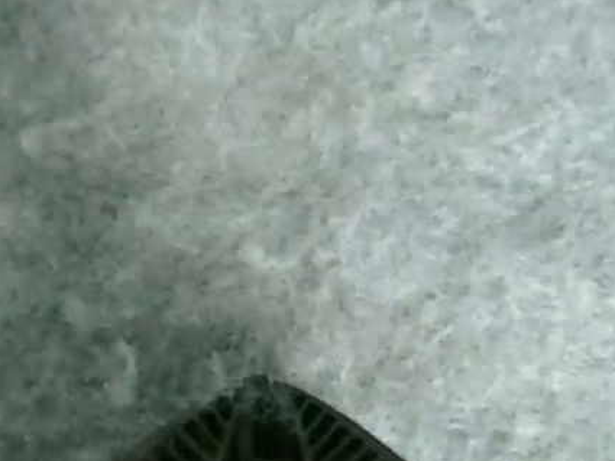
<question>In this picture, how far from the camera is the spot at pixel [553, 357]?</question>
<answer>About 0.130 m.</answer>
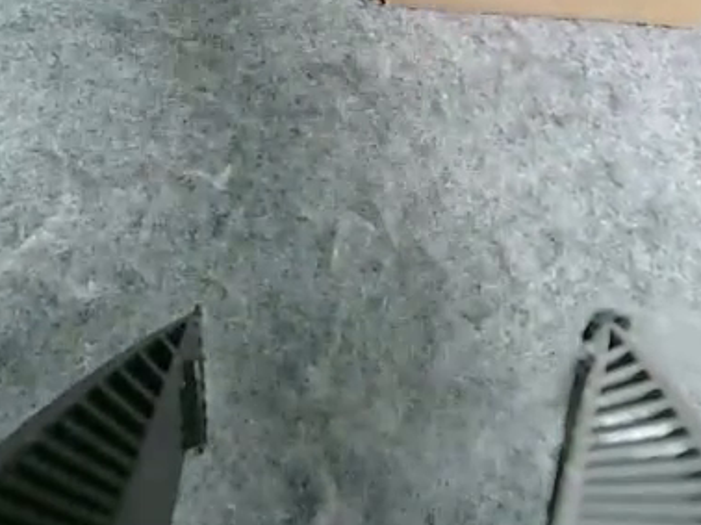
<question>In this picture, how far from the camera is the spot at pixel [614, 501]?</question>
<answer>About 0.093 m.</answer>
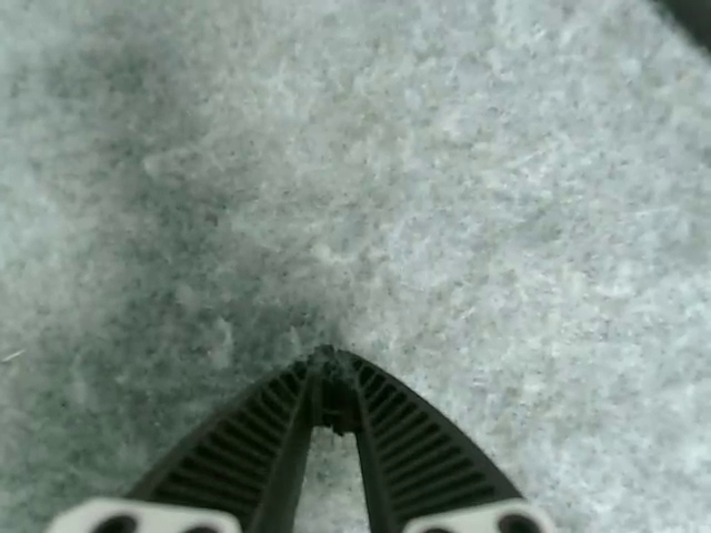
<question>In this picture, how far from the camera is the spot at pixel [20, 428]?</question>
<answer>About 0.132 m.</answer>
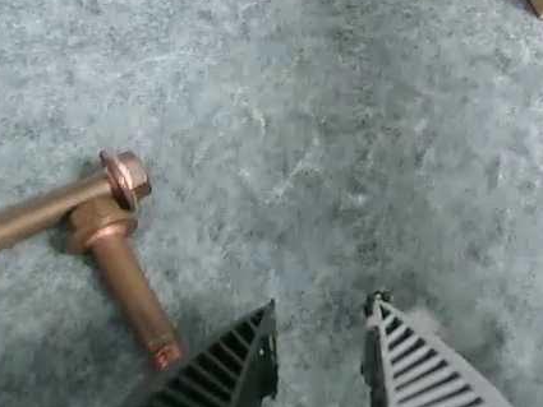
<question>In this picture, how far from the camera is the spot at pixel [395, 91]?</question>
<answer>About 0.228 m.</answer>
